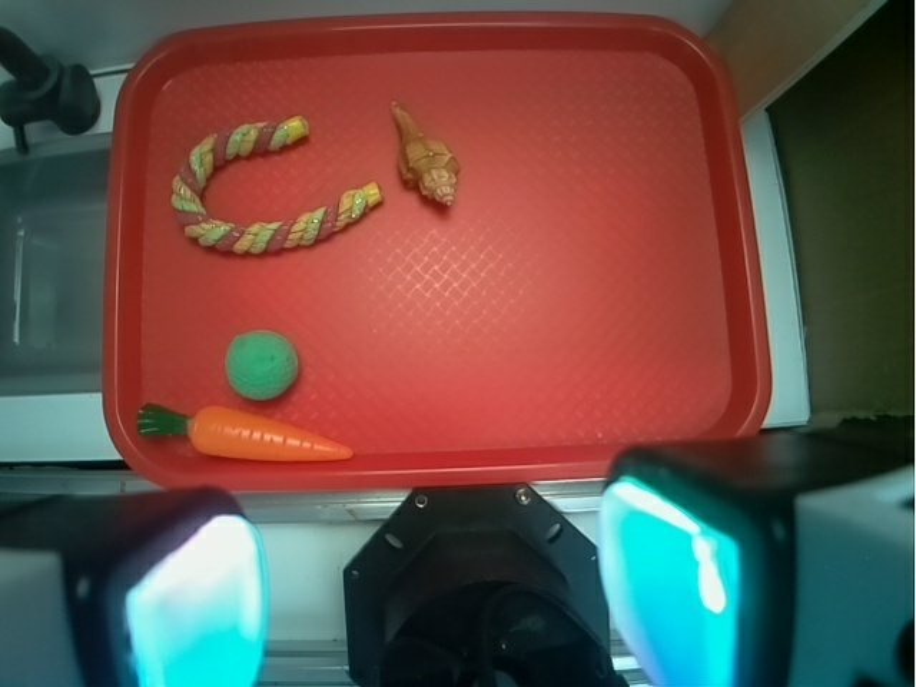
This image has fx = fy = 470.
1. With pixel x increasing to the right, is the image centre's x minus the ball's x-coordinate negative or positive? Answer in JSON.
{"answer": "positive"}
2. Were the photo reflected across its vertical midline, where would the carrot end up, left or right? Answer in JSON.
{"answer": "right"}
